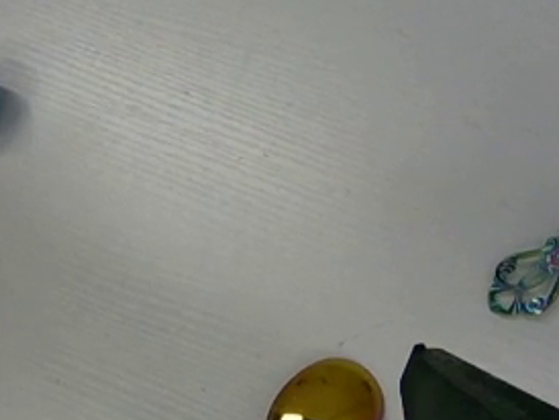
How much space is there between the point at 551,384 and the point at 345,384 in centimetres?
8.1

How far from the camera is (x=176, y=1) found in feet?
1.281

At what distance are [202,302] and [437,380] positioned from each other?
0.765ft

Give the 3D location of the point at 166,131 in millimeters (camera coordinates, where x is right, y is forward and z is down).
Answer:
(-54, 377, -37)

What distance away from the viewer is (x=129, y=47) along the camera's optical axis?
38.8cm

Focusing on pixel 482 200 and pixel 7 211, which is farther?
pixel 7 211

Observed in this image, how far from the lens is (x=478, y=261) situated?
0.349 m

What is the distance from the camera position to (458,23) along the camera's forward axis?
0.372 meters

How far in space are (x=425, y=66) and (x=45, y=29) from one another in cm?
18.4

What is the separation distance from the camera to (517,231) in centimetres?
35.0

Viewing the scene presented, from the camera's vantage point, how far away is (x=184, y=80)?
381mm

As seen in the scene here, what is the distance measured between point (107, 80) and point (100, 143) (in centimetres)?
3.2

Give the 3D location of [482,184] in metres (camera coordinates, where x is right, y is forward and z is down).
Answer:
(0.084, 0.356, -0.010)

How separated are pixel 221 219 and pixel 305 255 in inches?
1.62

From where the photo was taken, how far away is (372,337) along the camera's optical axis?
34.7cm

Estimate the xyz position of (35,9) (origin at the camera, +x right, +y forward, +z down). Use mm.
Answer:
(-123, 398, -102)

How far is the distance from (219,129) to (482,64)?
118 mm

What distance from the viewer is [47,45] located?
394 millimetres

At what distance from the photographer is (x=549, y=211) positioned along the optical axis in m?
0.351
